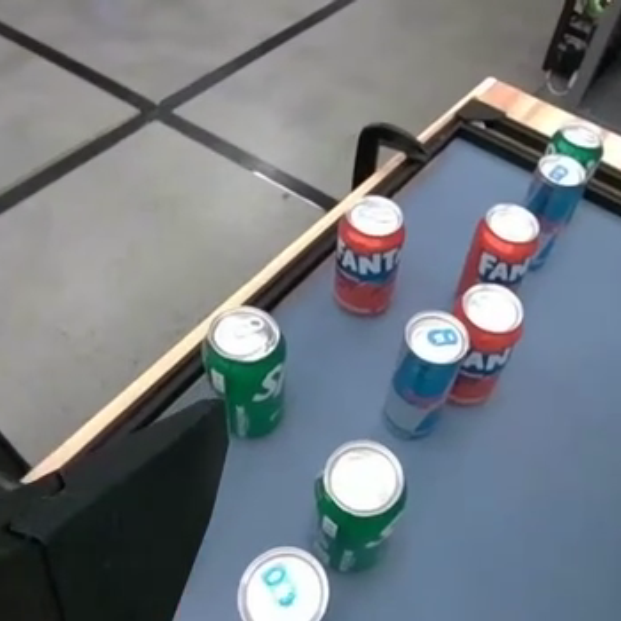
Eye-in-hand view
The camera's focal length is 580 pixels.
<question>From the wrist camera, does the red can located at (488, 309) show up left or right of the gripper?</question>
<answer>Relative to the gripper, the red can located at (488, 309) is on the right.</answer>
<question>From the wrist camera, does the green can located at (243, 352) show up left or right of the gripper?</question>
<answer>Relative to the gripper, the green can located at (243, 352) is on the left.</answer>
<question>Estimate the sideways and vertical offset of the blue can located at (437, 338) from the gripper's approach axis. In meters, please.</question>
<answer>Aligning the claw with the blue can located at (437, 338) in the tool frame takes 0.030 meters right and 0.115 meters down.</answer>
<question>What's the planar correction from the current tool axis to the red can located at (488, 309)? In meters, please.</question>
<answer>Aligning the claw with the red can located at (488, 309) in gripper coordinates takes 0.079 meters right and 0.105 meters down.</answer>
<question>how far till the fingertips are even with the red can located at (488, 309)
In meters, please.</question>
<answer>In the pointing direction, the distance still to close between the jaws and the red can located at (488, 309) is 0.384 meters.</answer>
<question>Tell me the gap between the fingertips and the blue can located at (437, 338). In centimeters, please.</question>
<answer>The separation between the fingertips and the blue can located at (437, 338) measures 36.1 centimeters.</answer>
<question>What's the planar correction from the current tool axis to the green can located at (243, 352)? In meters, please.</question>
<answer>To line the gripper up with the green can located at (243, 352) in its own frame, it should move 0.122 meters left and 0.119 meters down.</answer>
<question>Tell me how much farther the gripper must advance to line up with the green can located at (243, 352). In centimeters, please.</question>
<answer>The fingertips would draw even with the green can located at (243, 352) after a forward move of 31.8 centimeters.</answer>
